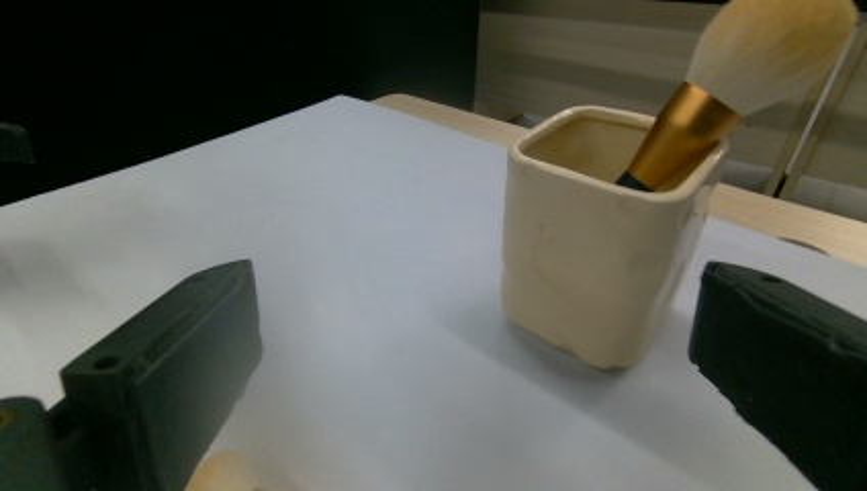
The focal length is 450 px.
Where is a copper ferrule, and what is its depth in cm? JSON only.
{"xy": [696, 119], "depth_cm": 19.0}
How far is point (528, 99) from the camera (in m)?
1.662
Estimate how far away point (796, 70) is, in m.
0.169
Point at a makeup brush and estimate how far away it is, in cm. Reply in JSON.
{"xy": [771, 41], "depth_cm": 16.5}
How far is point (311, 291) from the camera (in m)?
0.296
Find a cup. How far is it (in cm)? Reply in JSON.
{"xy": [600, 240], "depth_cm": 18.6}
